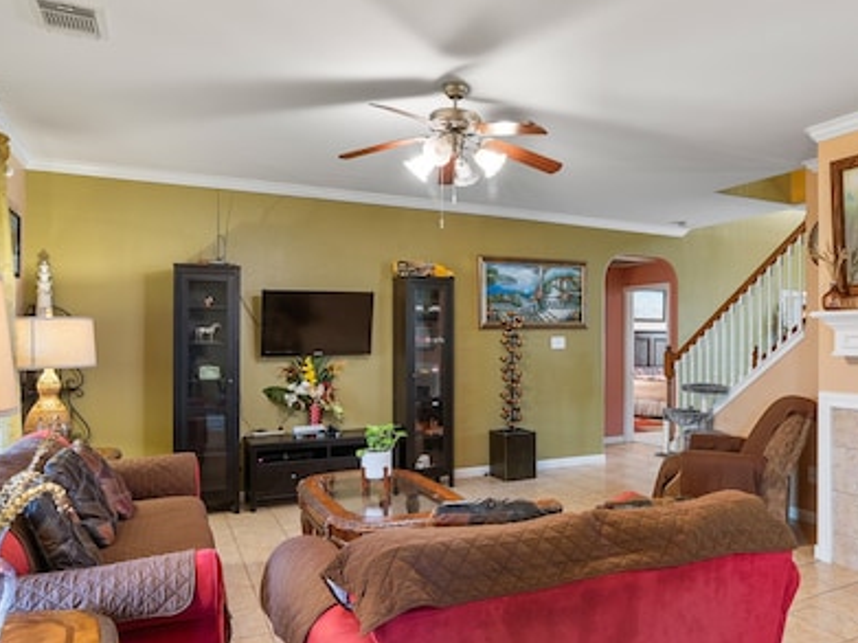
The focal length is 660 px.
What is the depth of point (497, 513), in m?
1.949
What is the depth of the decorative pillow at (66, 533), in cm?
209.6
